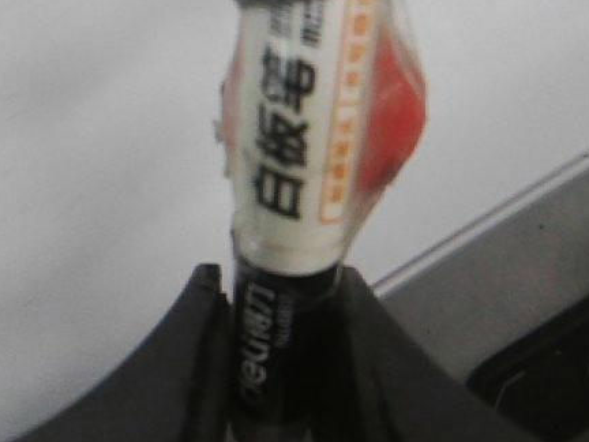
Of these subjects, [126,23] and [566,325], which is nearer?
[126,23]

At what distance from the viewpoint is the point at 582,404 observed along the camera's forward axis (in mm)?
888

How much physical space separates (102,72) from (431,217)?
0.197 metres

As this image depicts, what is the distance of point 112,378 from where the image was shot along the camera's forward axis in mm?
84

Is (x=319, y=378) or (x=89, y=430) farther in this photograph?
(x=319, y=378)

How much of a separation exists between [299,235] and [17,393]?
10.43 inches

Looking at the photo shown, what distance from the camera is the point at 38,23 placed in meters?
0.194

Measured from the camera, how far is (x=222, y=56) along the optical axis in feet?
0.749

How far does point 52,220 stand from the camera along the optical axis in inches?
9.79

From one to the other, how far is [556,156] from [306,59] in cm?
31.4

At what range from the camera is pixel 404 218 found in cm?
34.2

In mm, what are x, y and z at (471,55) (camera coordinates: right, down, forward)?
(74, -69, 278)

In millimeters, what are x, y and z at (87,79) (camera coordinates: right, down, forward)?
(-67, -46, 213)

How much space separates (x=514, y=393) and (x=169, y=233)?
796 mm

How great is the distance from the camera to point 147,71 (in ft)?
0.723

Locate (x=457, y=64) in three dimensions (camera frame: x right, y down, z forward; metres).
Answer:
(0.069, -0.066, 0.279)

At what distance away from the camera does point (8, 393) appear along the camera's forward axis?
1.015 ft

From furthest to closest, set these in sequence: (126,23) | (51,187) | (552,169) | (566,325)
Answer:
(566,325) > (552,169) > (51,187) > (126,23)

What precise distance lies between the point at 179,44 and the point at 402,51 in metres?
0.143

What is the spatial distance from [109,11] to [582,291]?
1026 millimetres

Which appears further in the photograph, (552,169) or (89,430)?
(552,169)

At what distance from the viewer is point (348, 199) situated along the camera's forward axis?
0.302ft

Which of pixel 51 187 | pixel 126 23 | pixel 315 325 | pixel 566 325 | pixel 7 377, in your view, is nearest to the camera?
pixel 315 325
